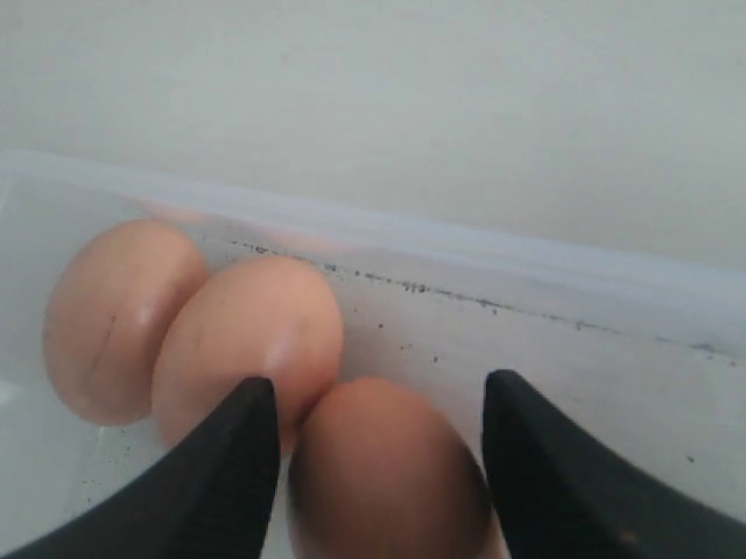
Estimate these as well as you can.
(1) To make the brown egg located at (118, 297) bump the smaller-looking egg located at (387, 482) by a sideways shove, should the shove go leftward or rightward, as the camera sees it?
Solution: rightward
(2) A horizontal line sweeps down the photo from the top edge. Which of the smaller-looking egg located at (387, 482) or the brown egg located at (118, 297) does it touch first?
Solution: the brown egg
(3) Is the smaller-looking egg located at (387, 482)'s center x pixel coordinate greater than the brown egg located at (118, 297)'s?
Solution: yes
